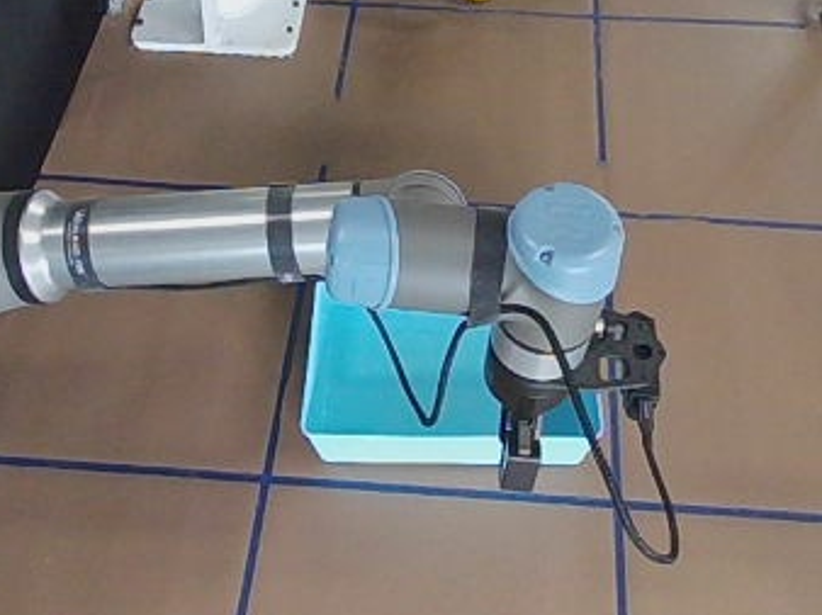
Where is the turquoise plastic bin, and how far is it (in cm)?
(383, 387), 107.3 cm
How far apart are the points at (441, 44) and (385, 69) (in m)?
0.103
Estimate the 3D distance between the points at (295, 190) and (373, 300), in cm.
16.6
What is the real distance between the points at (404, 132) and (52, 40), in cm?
64.9
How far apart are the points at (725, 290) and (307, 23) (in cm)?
76.7
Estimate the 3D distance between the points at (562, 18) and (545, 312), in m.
0.967
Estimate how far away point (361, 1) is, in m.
1.488
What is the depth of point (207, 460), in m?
1.035
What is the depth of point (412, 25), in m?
1.452
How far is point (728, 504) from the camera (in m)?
1.007
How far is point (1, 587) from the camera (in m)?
0.957
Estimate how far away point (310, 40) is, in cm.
143.7
